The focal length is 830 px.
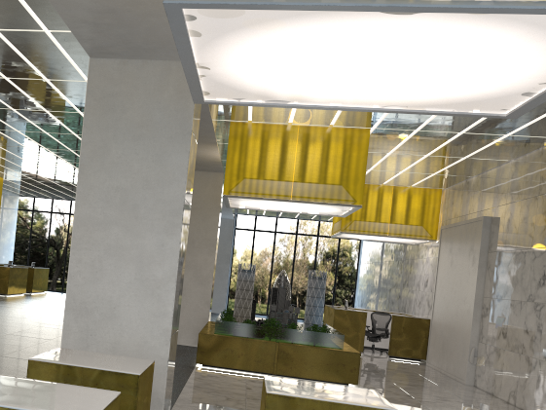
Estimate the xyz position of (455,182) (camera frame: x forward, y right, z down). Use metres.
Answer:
(29.28, 5.43, -0.64)

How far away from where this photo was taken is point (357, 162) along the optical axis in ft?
66.9

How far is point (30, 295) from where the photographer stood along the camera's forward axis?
43499 mm

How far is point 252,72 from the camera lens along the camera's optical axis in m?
7.77

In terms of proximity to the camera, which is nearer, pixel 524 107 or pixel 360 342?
pixel 524 107

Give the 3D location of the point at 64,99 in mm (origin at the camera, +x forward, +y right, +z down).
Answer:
(18624, -4560, -2435)

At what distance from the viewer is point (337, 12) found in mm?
5989

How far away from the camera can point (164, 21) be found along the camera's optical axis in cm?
1053

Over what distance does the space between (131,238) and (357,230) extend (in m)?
19.5

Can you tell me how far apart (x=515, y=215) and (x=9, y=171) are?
21.6m

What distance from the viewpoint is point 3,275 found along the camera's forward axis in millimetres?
40144

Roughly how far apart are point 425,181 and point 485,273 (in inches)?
207

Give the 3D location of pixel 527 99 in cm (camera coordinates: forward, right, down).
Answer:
(846, 212, -90)

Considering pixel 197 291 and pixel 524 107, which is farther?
pixel 197 291

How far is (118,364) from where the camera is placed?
378 inches

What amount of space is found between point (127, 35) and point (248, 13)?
217 inches

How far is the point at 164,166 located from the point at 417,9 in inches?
274

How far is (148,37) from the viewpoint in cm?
1125

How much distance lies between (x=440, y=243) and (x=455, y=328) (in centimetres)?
412

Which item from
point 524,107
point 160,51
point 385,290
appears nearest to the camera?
point 524,107

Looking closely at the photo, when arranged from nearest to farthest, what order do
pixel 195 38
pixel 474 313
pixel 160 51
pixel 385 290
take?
pixel 195 38 → pixel 160 51 → pixel 474 313 → pixel 385 290

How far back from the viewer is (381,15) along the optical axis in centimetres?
604

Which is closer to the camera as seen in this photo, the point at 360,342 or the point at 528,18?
the point at 528,18
